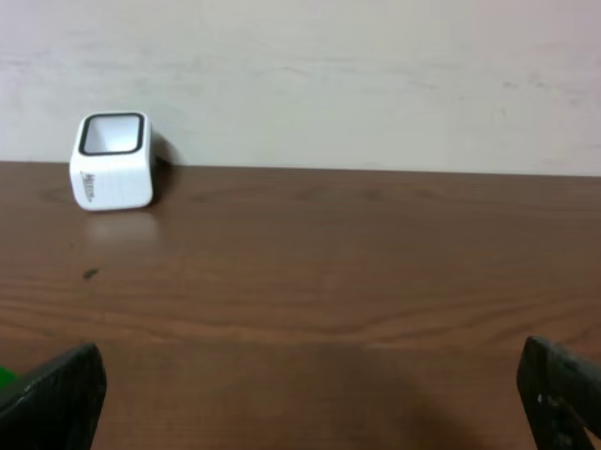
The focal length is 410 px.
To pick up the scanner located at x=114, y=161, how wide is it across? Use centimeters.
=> approx. 8.7 centimeters
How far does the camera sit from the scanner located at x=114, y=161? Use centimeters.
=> approx. 46.8 centimeters
